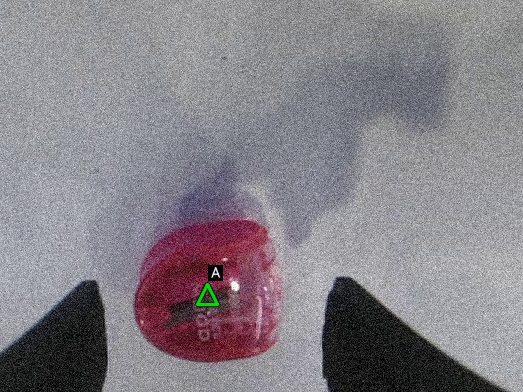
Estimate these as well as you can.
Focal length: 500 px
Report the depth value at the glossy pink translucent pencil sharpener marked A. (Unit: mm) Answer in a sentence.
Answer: It's about 134 millimeters away.
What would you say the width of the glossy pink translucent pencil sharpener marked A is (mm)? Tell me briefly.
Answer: Close to 40 millimeters.
